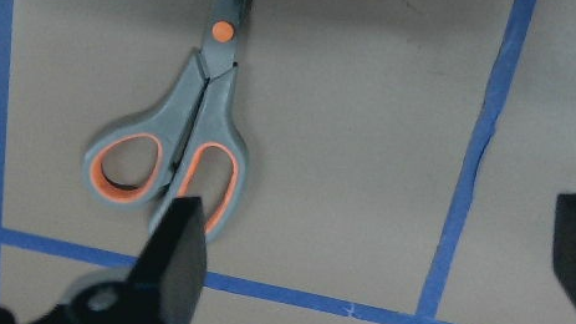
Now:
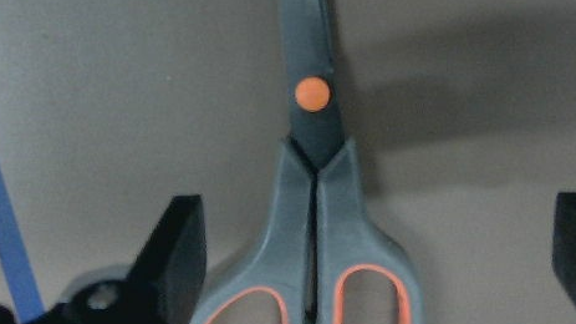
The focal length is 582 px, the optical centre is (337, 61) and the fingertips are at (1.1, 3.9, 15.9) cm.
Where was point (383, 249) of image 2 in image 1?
[233, 139]
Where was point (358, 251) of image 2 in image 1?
[217, 134]
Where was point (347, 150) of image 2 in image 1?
[231, 72]
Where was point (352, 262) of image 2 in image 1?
[211, 140]
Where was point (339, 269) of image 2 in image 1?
[201, 141]
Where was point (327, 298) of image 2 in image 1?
[189, 157]
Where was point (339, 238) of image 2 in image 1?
[208, 123]
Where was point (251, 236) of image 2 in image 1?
[156, 103]
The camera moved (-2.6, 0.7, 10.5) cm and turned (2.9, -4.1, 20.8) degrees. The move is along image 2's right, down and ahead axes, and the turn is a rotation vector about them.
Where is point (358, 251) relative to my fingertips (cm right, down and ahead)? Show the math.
Match in image 1: (217, 134)
Lens distortion: small
With the camera's turn undone = (217, 134) rotated by (-2.9, 4.1, -20.8) degrees = (297, 193)
Parallax in x = 297 - 358 = -61 px
Pixels from centre = 297 - 337 = -40 px
Depth = (focal length * move right - pixels from centre * move ahead) / parallax = (582 * (-2.6) - (-40) * 10.5) / (-61) = (-1513.2 - (-420)) / (-61) = -1093.2 / (-61) = 17.9 cm
Right of the camera = (x - centre x) * depth / focal length = (358 - 337) * 17.9 / 582 = 0.6 cm
Down from the camera = (y - centre y) * depth / focal length = (251 - 61) * 17.9 / 582 = 5.8 cm
From the fingertips = (right, down, depth) - fingertips = (0.6, 5.8, 17.9) - (1.1, 3.9, 15.9) = (-0.5, 1.9, 2.0) cm
If I closed now, would that point be between the fingertips? no
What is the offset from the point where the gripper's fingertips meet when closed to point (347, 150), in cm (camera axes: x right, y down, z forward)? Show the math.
Match in image 1: (231, 72)
Lens distortion: small
With the camera's turn undone = (231, 72) rotated by (-2.9, 4.1, -20.8) degrees = (288, 130)
Parallax in x = 288 - 347 = -59 px
Pixels from centre = 288 - 337 = -49 px
Depth = (focal length * move right - pixels from centre * move ahead) / parallax = (582 * (-2.6) - (-49) * 10.5) / (-59) = (-1513.2 - (-514.5)) / (-59) = -998.7 / (-59) = 16.9 cm
Right of the camera = (x - centre x) * depth / focal length = (347 - 337) * 16.9 / 582 = 0.3 cm
Down from the camera = (y - centre y) * depth / focal length = (150 - 61) * 16.9 / 582 = 2.6 cm
From the fingertips = (right, down, depth) - fingertips = (0.3, 2.6, 16.9) - (1.1, 3.9, 15.9) = (-0.8, -1.3, 1.0) cm
If I closed now, would that point be between the fingertips? maybe
